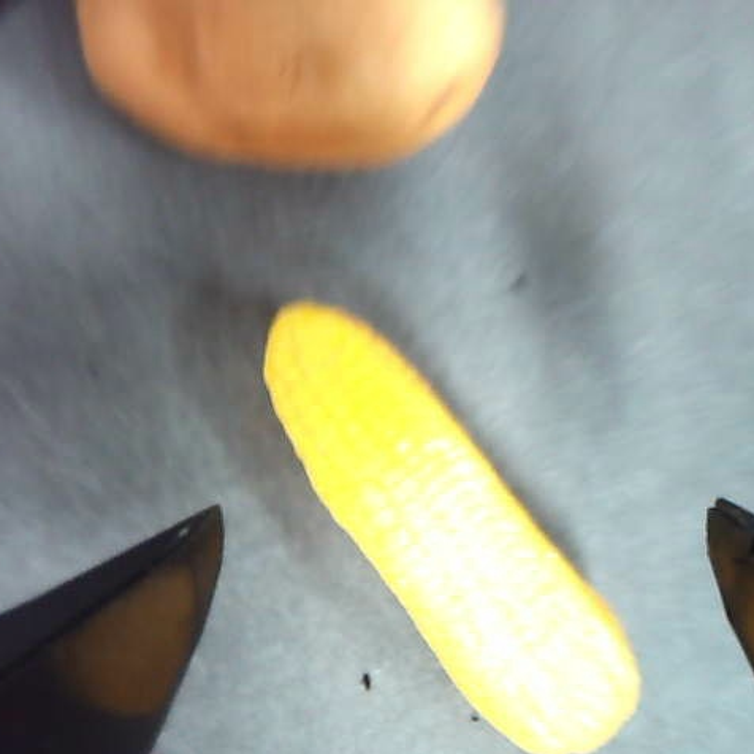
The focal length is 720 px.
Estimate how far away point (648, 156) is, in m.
0.234
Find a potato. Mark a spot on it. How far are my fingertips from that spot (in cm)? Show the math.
Where the fingertips would meet: at (468, 526), depth ≈ 13.3 cm
Potato: at (289, 72), depth ≈ 15.4 cm
Ahead = object depth − fingertip depth = 15.4 − 13.3 = 2.1 cm
Right of the fingertips ≈ -3.8 cm
Down from the fingertips ≈ -9.3 cm
Straight-line distance = √(ahead² + right² + down²) = √(2.1² + (-3.8)² + (-9.3)²) = 10.3 cm
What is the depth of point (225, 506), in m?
0.195
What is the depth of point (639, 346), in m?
0.230
